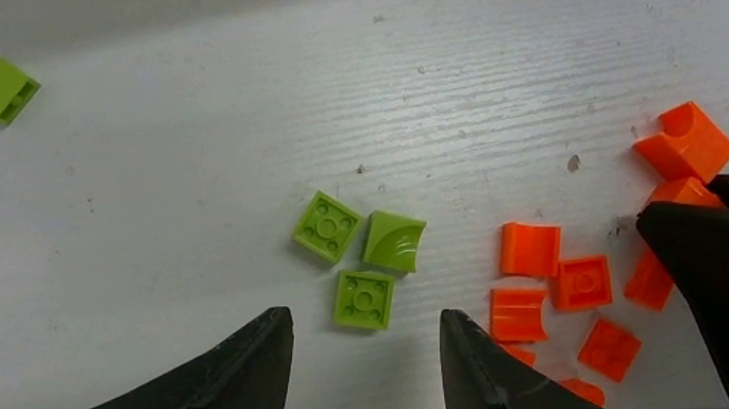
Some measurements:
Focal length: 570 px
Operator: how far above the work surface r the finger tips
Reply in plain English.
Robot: To bring its tips level with the work surface, the hand must descend 2.8 cm.
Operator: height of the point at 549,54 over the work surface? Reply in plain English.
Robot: Relative to the work surface, the height of the point at 549,54 is 0.0 cm.
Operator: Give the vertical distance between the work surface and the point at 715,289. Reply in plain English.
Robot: Measured up from the work surface, the point at 715,289 is at 3.3 cm.
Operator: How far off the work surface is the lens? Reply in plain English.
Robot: The lens's height over the work surface is 17.7 cm.
